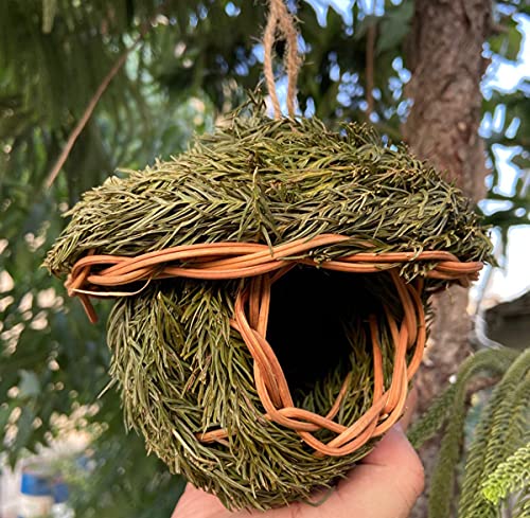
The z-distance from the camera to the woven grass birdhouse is 291 mm.
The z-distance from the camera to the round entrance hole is 359 mm.
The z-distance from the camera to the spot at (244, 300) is 290 mm.
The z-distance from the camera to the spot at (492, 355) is 371 mm.
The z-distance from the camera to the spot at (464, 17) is 479 mm.
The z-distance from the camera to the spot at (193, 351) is 298 mm.
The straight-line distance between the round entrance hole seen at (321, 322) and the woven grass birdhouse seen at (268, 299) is 73 mm.
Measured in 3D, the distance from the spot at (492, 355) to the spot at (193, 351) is 138 mm.
